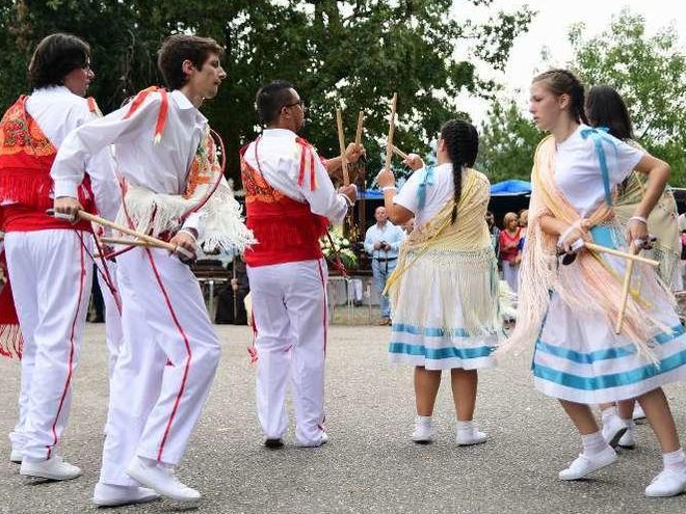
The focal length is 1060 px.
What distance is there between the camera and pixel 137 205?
14.9 ft

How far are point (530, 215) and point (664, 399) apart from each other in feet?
3.40

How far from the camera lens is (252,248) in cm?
588

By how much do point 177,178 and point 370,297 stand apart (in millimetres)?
13795

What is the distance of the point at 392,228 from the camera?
1694cm

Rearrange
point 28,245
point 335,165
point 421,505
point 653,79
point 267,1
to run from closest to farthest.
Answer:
point 421,505 < point 28,245 < point 335,165 < point 267,1 < point 653,79

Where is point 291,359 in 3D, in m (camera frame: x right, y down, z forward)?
(-0.29, 0.58, 5.98)

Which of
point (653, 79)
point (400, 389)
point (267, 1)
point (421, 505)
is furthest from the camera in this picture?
point (653, 79)

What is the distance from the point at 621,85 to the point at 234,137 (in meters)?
18.2

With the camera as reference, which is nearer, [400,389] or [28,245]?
[28,245]

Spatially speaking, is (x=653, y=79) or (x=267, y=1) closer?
(x=267, y=1)

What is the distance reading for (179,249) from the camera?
4.34 metres

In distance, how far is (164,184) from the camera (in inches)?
181

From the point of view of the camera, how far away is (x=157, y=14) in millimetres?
22508

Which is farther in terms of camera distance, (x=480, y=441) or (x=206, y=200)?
(x=480, y=441)

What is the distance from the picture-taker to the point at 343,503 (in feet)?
14.8

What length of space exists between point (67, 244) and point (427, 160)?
2037cm

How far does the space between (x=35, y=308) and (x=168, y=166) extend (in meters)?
1.30

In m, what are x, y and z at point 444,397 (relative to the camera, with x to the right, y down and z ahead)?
(0.73, 1.01, 7.60)

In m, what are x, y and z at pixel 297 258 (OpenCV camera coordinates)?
(-0.25, 0.01, 5.83)

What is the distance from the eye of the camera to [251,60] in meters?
24.8

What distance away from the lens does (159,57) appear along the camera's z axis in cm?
485

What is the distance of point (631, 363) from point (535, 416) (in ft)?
7.05
